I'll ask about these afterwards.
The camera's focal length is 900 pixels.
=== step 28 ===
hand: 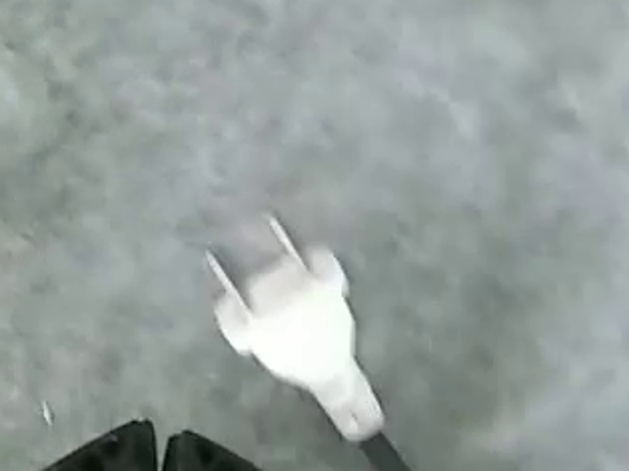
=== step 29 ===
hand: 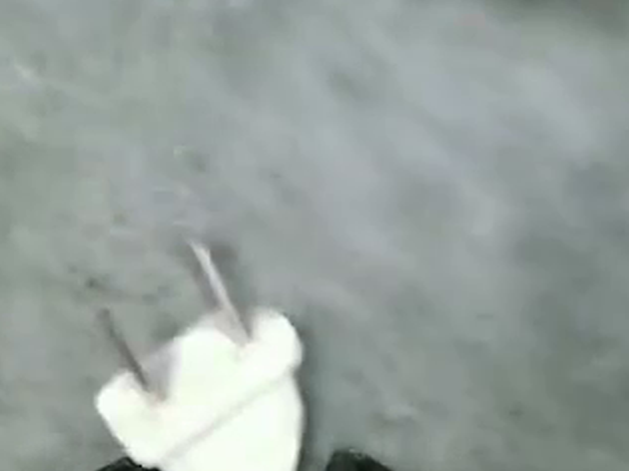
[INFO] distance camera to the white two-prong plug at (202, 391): 0.110 meters
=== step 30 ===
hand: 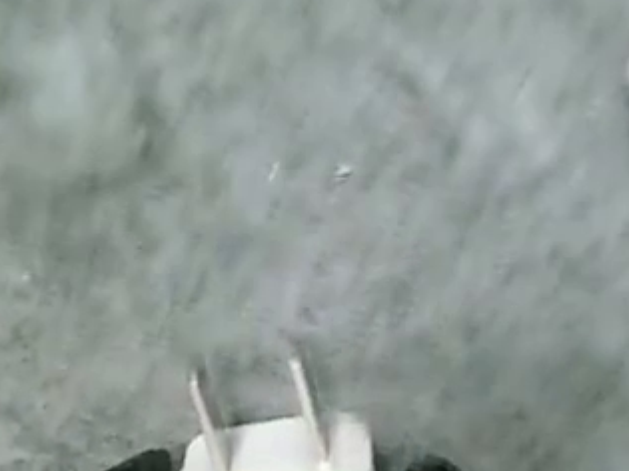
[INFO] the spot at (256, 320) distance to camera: 0.118 meters
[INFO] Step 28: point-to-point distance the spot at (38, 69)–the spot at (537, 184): 0.093 meters
